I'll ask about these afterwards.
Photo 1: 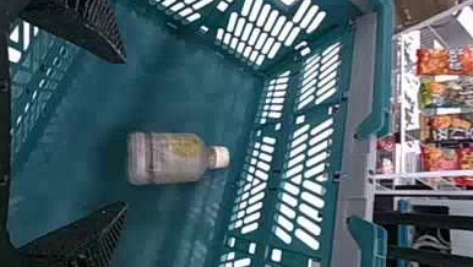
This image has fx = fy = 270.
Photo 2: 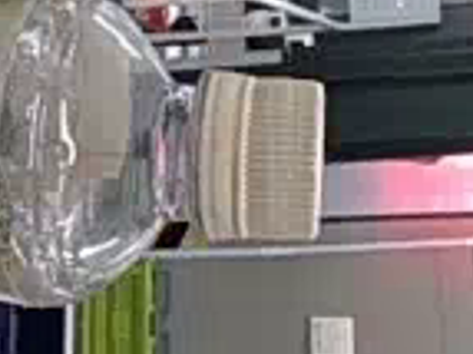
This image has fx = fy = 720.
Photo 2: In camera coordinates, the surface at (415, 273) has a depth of 220 centimeters.
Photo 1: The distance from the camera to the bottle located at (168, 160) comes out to 34 centimeters.
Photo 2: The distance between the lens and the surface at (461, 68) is 148 centimeters.
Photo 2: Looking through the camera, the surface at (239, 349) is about 224 centimeters away.
